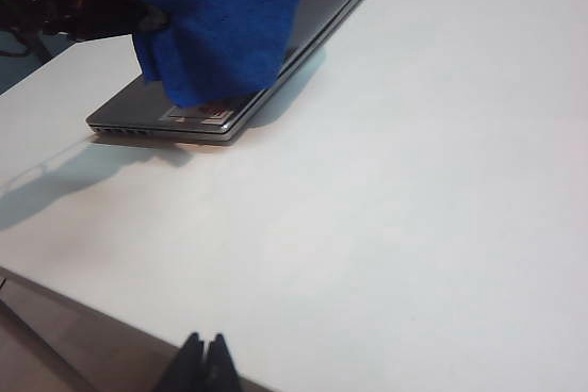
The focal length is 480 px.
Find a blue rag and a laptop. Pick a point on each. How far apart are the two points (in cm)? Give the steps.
Blue rag: at (231, 7), depth ≈ 40.1 cm
Laptop: at (139, 111), depth ≈ 52.7 cm
Gap across the image ≈ 12.8 cm
Depth gap = 52.7 − 40.1 = 12.6 cm
Distance = √(gap across the image² + depth gap²) = √(12.8² + 12.6²) = 18.0 cm
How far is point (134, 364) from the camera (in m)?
1.203
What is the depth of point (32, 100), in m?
0.814
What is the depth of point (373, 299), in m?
0.248
